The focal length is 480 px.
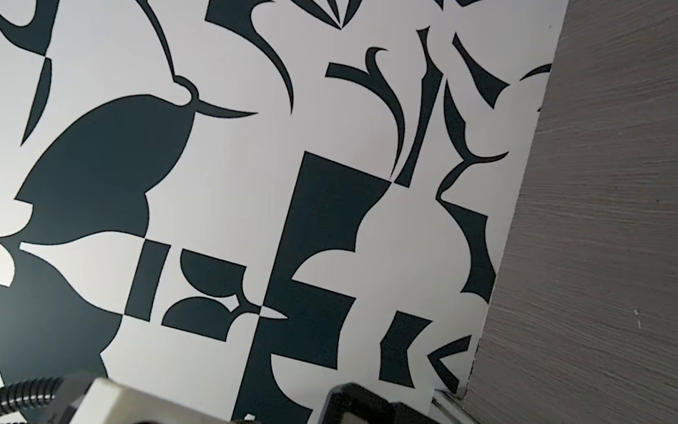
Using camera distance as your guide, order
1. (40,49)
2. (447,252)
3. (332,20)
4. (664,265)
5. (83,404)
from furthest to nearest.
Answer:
(447,252) → (332,20) → (40,49) → (664,265) → (83,404)

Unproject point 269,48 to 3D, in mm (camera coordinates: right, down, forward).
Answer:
(-96, -205, 645)

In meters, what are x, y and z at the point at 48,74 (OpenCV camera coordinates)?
(-0.357, -0.157, 0.568)

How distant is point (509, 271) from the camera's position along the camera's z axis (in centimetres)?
64.9

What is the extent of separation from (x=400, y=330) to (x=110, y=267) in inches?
16.08

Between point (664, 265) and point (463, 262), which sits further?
point (463, 262)

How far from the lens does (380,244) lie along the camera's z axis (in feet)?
2.283

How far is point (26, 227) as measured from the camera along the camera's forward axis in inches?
22.22

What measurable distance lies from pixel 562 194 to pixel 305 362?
1.281 ft

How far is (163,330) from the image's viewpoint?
0.613m

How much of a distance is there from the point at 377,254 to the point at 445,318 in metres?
0.143

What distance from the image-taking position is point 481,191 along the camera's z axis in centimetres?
74.0

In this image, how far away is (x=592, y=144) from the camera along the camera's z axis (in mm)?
574

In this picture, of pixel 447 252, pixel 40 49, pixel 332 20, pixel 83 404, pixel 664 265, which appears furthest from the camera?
pixel 447 252

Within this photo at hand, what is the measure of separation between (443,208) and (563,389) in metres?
0.285

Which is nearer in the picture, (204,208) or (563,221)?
(563,221)

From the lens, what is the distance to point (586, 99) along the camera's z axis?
604 millimetres

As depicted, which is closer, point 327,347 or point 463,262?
point 327,347

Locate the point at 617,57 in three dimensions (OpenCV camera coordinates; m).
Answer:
(0.318, -0.166, 0.577)

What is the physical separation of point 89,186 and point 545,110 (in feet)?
1.987

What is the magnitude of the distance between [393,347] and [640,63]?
446mm

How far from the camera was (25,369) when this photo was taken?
1.865ft

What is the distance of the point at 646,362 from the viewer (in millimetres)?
441
